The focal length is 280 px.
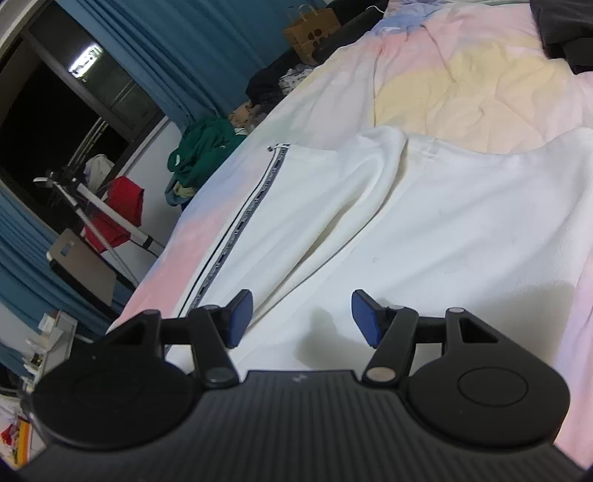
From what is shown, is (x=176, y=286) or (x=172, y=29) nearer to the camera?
(x=176, y=286)

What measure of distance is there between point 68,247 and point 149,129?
0.913m

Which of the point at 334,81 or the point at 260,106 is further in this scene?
the point at 260,106

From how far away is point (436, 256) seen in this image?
0.195 metres

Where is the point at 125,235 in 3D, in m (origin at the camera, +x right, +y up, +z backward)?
(-0.932, -0.014, -1.224)

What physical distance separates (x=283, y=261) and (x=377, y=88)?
33.9cm

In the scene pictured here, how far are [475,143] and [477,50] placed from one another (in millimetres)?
228

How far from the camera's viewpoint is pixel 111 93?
1.318 metres

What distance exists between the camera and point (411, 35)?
0.481m

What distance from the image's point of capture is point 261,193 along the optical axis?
43.2cm

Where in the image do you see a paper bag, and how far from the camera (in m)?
(311, 31), 1.335 m

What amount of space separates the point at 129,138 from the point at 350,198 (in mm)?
1791

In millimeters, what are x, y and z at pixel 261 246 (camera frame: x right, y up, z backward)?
(-54, -18, -351)

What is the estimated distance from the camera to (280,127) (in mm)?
548

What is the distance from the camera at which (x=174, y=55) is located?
4.113 feet

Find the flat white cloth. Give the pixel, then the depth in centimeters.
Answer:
(463, 230), 19.1 centimeters

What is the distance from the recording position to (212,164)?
46.78 inches

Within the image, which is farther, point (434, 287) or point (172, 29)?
point (172, 29)

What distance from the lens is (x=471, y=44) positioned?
32.3cm
